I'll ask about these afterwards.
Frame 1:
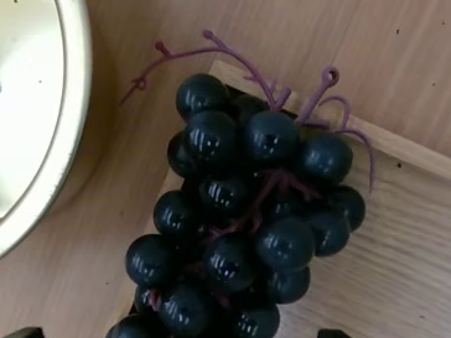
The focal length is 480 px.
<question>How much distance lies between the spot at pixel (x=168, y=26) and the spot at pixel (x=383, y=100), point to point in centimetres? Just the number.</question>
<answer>11</answer>
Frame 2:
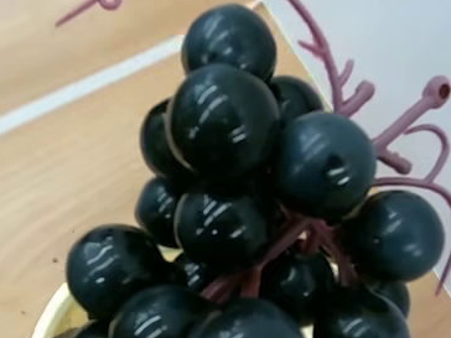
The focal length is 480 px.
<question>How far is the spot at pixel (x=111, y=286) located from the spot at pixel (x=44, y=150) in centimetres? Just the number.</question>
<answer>28</answer>
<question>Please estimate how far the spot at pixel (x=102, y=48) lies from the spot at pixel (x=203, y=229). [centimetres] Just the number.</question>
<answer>33</answer>
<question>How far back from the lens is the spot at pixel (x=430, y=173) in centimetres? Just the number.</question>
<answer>31</answer>
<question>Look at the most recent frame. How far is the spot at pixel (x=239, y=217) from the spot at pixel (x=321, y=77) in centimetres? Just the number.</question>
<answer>32</answer>
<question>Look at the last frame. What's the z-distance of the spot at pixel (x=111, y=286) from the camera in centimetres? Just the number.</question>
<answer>10</answer>
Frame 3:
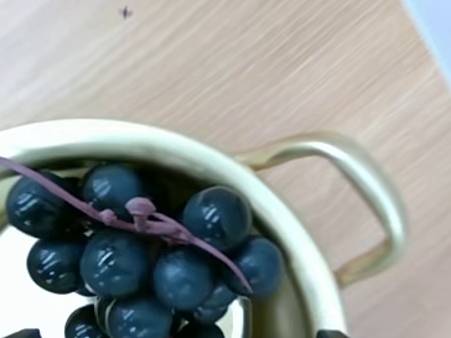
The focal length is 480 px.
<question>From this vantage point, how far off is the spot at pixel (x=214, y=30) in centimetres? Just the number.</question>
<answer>23</answer>
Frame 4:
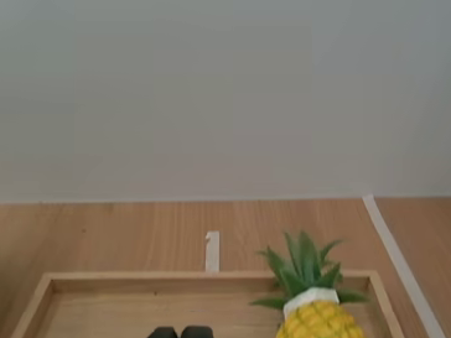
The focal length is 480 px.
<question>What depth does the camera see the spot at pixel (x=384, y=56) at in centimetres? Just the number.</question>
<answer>45</answer>
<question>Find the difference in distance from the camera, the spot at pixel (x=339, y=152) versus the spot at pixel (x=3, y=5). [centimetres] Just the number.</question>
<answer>6</answer>
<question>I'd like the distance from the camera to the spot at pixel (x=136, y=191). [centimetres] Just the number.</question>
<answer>51</answer>
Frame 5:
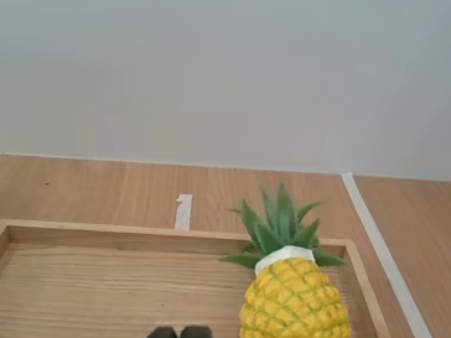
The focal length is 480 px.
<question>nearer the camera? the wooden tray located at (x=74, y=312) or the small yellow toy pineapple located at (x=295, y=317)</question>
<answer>small yellow toy pineapple</answer>
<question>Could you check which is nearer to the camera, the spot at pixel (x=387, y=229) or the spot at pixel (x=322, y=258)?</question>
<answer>spot at pixel (x=322, y=258)</answer>
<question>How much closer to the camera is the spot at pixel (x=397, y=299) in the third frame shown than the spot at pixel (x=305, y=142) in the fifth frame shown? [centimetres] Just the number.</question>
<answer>25</answer>
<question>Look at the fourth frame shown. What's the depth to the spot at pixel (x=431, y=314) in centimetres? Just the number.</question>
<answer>35</answer>
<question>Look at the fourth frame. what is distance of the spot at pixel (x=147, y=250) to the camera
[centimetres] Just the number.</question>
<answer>44</answer>
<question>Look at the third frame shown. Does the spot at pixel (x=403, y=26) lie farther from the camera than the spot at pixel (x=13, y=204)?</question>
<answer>yes</answer>
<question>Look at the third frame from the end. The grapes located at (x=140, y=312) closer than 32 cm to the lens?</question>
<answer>yes</answer>
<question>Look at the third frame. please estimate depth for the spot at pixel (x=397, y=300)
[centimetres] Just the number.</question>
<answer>24</answer>
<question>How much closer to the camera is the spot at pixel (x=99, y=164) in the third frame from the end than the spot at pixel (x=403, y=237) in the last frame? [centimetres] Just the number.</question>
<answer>26</answer>
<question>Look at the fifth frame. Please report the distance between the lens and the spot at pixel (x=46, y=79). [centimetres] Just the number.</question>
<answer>46</answer>
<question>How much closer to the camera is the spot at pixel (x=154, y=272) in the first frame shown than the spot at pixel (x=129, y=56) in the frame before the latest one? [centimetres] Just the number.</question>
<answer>27</answer>
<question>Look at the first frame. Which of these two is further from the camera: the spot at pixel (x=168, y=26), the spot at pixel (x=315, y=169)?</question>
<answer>spot at pixel (x=168, y=26)</answer>
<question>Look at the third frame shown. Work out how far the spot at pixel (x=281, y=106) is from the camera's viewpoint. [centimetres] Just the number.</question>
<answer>23</answer>
